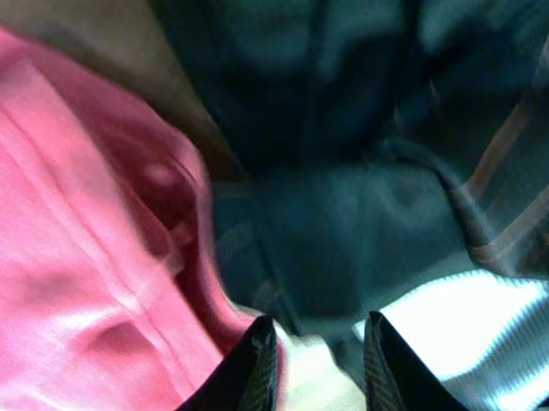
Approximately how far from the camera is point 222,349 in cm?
14.1

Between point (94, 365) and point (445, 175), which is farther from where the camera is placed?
point (94, 365)

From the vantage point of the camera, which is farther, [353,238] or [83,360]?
[83,360]

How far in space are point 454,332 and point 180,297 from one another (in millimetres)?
108

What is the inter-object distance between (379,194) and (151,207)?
72mm

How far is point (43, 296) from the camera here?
13.2 centimetres

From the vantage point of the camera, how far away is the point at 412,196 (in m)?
0.10

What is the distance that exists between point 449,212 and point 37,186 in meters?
0.11

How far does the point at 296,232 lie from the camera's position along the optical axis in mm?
98

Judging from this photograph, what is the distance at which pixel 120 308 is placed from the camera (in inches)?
5.28

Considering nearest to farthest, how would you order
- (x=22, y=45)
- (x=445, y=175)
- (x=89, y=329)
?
(x=445, y=175) < (x=22, y=45) < (x=89, y=329)

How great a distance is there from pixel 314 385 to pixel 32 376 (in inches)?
4.20

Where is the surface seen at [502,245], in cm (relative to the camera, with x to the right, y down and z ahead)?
(5.9, 1.1, 9.9)

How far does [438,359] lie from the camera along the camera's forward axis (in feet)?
0.54

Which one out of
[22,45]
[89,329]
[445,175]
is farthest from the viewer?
[89,329]

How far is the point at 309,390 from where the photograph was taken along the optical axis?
0.18 meters

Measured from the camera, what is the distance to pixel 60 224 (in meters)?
0.12

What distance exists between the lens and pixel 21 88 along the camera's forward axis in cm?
11.2

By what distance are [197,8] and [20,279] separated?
0.313 feet

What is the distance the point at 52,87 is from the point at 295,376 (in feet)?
0.46

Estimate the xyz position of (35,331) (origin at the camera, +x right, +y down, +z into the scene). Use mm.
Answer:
(-75, 40, 136)

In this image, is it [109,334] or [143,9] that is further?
[109,334]

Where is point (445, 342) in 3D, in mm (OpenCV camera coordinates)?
(71, 57, 160)
